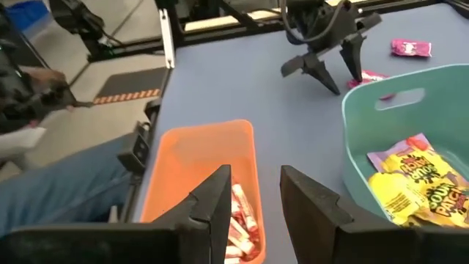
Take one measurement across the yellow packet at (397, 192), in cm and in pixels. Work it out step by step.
True size ≈ 5.1 cm
Edges: (385, 173), (412, 214)
Apparent size = √((412 - 385)² + (214 - 173)²) = 49 px
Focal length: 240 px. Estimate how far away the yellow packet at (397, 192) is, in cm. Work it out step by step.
Depth = focal length · true size / apparent size = 240 · 5.1 / 49 = 25.0 cm
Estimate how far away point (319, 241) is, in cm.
6.8
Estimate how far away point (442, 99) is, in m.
0.28
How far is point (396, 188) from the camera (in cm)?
25.4
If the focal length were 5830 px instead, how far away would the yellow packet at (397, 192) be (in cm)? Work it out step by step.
Depth = focal length · true size / apparent size = 5830 · 5.1 / 49 = 606.8 cm
